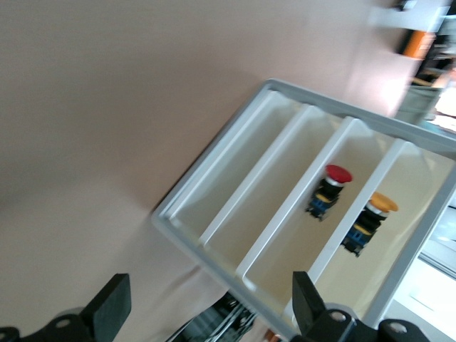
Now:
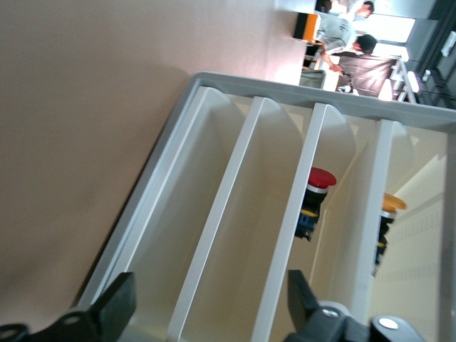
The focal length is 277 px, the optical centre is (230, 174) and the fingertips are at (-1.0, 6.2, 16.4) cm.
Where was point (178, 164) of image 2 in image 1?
[239, 142]
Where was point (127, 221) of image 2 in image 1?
[193, 171]
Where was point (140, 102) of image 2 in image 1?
[219, 95]
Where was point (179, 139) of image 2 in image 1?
[240, 126]
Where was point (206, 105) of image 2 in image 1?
[270, 104]
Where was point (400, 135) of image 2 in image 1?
[412, 154]
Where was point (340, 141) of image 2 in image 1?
[366, 150]
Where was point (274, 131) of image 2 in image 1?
[319, 132]
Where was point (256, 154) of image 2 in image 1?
[301, 147]
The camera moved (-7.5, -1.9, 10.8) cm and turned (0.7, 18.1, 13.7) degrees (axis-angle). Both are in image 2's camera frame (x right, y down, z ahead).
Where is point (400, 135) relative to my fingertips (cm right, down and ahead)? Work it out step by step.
In image 1: (412, 154)
Lens distortion: small
Corrected for the turn = (412, 154) rotated by (-0.7, -18.1, -13.7) degrees = (298, 132)
Parallax in x = 298 - 400 = -102 px
Pixels from centre = 298 - 230 = 68 px
Depth = (focal length · move right - pixels from centre · move ahead) / parallax = (277 · (-7.5) - 68 · 10.8) / (-102) = (-2077.5 - 734.4) / (-102) = -2811.9 / (-102) = 27.6 cm
Right of the camera ≈ 17.2 cm
Down from the camera ≈ -3.9 cm
From the fingertips = (right, down, depth) - fingertips = (17.2, -3.9, 27.6) - (-1.0, 6.2, 16.4) = (18.2, -10.1, 11.2) cm
Is that point where the fingertips would close? no
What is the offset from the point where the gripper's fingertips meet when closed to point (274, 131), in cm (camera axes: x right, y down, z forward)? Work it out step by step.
In image 1: (319, 132)
Lens distortion: small
Corrected for the turn = (319, 132) rotated by (-0.7, -18.1, -13.7) degrees = (218, 128)
Parallax in x = 218 - 274 = -56 px
Pixels from centre = 218 - 230 = -12 px
Depth = (focal length · move right - pixels from centre · move ahead) / parallax = (277 · (-7.5) - (-12) · 10.8) / (-56) = (-2077.5 - (-129.6)) / (-56) = -1947.9 / (-56) = 34.8 cm
Right of the camera = (x - centre x) · depth / focal length = (274 - 230) · 34.8 / 277 = 5.5 cm
Down from the camera = (y - centre y) · depth / focal length = (131 - 174) · 34.8 / 277 = -5.4 cm
From the fingertips = (right, down, depth) - fingertips = (5.5, -5.4, 34.8) - (-1.0, 6.2, 16.4) = (6.5, -11.6, 18.4) cm
Is that point where the fingertips would close? no
